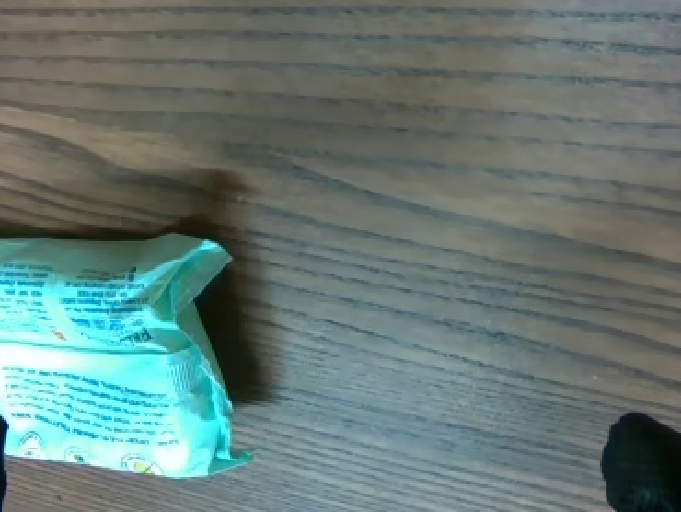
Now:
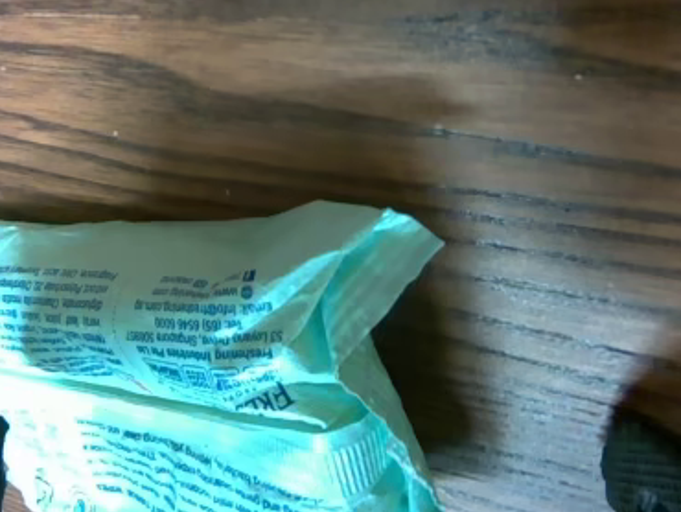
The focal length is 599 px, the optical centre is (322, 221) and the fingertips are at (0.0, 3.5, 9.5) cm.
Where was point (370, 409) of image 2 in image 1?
[192, 342]
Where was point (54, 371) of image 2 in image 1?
out of view
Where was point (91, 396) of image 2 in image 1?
[16, 349]
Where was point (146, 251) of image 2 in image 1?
[69, 255]
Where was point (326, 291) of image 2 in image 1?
[172, 279]
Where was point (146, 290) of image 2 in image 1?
[72, 276]
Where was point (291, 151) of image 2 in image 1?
[160, 204]
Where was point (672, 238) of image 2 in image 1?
[351, 262]
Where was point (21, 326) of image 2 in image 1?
out of view
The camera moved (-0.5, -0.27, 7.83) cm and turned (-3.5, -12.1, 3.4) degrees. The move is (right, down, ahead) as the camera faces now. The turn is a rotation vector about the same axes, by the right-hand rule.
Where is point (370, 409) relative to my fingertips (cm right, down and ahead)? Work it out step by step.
Same point in image 1: (192, 342)
Lens distortion: small
With the camera's turn undone = (192, 342) rotated by (3.5, 12.1, -3.4) degrees = (327, 306)
Disparity in y = 306 - 409 = -103 px
Pixels from centre = 306 - 221 = 85 px
Depth = (focal length * move down - pixels from centre * move ahead) / disparity = (599 * (-0.27) - 85 * 7.83) / (-103) = (-161.73 - 665.55) / (-103) = -827.28 / (-103) = 8.0 cm
Right of the camera = (x - centre x) * depth / focal length = (370 - 322) * 8.0 / 599 = 0.6 cm
Down from the camera = (y - centre y) * depth / focal length = (409 - 221) * 8.0 / 599 = 2.5 cm
From the fingertips = (right, down, depth) - fingertips = (0.6, 2.5, 8.0) - (0.0, 3.5, 9.5) = (0.6, -1.0, -1.5) cm
Would closing now pinch that exact spot? maybe
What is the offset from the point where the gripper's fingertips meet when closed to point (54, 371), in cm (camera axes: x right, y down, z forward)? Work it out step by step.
Same point in image 1: out of view, so can't triangulate
Depth ~ 10.3 cm
Right of the camera = (x - centre x) * depth / focal length = (54 - 322) * 10.3 / 599 = -4.6 cm
Down from the camera = (y - centre y) * depth / focal length = (371 - 221) * 10.3 / 599 = 2.6 cm
From the fingertips = (right, down, depth) - fingertips = (-4.6, 2.6, 10.3) - (0.0, 3.5, 9.5) = (-4.6, -0.9, 0.8) cm
Would closing now pinch that exact spot? maybe
